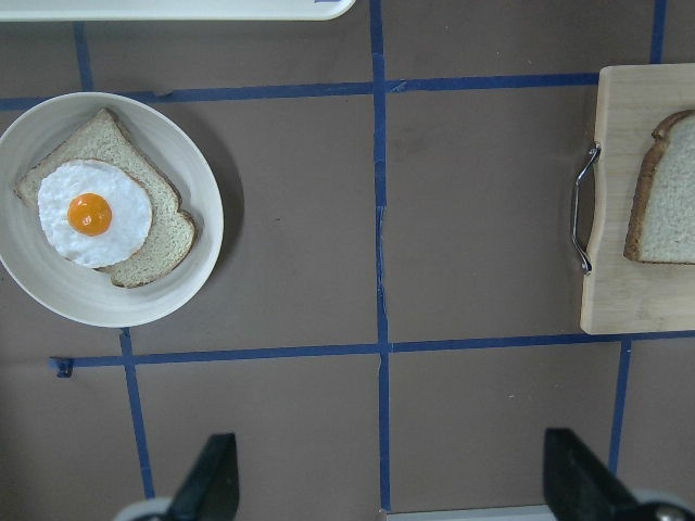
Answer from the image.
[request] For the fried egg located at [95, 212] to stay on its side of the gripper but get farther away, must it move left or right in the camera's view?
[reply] Left.
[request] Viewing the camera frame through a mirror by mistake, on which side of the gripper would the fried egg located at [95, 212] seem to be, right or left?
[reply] Right.
